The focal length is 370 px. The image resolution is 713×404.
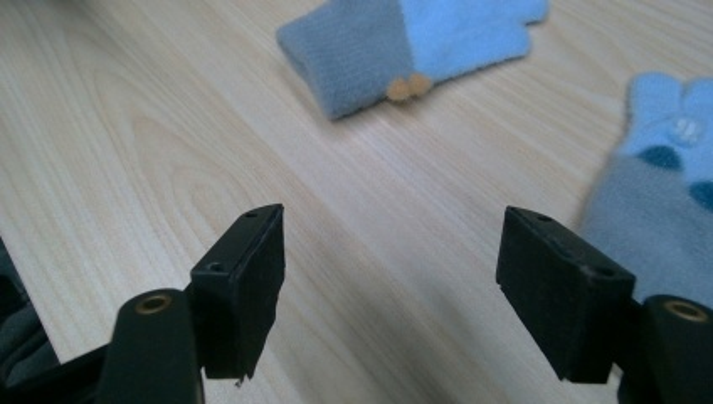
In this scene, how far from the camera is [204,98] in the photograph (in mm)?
174

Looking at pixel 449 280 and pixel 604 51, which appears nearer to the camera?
pixel 449 280

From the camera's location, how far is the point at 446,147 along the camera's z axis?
6.12 inches

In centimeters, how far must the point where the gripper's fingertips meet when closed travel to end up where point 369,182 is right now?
4.1

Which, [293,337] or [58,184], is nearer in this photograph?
[293,337]

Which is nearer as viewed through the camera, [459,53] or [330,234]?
[330,234]

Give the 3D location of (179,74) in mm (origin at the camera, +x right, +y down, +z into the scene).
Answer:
(-88, -63, 181)

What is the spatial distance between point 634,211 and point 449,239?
63mm

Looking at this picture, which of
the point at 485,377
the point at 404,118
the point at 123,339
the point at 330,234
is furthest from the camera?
the point at 404,118

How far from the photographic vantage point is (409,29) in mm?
171

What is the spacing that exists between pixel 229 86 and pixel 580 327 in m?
0.169

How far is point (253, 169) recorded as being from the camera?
0.156m

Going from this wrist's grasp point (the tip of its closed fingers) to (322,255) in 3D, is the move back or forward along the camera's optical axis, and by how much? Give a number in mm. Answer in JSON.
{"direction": "forward", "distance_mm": 26}

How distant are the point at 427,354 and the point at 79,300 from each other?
12.9cm

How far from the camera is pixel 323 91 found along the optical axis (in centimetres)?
15.3

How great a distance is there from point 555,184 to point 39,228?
0.692 feet

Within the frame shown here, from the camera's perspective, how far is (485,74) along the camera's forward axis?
0.171 meters

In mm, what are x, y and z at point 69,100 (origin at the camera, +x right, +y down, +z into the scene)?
(-140, -50, 178)

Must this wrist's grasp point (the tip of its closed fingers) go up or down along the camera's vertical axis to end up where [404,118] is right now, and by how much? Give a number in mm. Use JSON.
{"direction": "up", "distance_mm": 44}

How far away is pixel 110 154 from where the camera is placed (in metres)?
0.163

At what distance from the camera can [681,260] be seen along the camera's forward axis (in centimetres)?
11.6

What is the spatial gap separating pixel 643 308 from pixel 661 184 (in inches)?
3.65

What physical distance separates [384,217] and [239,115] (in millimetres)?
83

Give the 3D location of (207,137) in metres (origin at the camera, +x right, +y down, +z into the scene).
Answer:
(-0.067, -0.029, 0.164)

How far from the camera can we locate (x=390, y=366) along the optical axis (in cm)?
12.1

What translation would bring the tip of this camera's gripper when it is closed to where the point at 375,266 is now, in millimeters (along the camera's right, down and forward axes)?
(-1, 17, 23)

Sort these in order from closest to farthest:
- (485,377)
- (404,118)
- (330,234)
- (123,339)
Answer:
(123,339), (485,377), (330,234), (404,118)
